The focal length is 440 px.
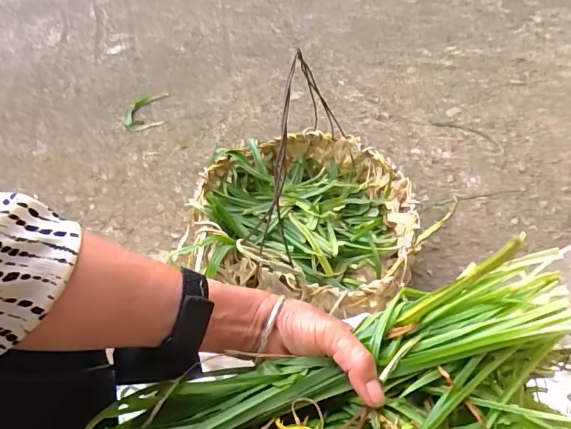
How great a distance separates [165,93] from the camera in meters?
1.350

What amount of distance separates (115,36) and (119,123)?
26.50 inches

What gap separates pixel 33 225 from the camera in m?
0.275

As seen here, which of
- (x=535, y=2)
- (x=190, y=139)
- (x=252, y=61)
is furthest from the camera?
(x=535, y=2)

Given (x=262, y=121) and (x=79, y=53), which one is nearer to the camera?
(x=262, y=121)

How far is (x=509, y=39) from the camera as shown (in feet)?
5.132

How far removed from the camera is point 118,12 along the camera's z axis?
1.939 metres

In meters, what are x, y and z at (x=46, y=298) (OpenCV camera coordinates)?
(-0.145, 0.051, 0.267)

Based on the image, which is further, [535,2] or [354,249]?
[535,2]

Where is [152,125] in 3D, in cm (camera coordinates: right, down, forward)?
(-36.8, -24.5, 121.7)

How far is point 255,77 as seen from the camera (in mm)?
1456

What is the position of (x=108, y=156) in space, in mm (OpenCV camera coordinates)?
(-466, -152, 1163)

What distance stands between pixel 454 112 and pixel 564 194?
1.239 ft

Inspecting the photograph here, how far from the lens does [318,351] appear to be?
0.335 metres

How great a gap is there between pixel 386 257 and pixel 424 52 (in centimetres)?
98.0

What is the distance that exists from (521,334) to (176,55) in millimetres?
1594

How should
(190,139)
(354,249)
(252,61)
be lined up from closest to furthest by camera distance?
(354,249) → (190,139) → (252,61)

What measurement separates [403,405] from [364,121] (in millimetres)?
989

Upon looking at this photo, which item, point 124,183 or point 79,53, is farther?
point 79,53

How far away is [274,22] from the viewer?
1.804m

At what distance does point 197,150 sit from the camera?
1.144 meters

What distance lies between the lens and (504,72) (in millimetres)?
1385

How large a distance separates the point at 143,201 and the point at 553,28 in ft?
5.141
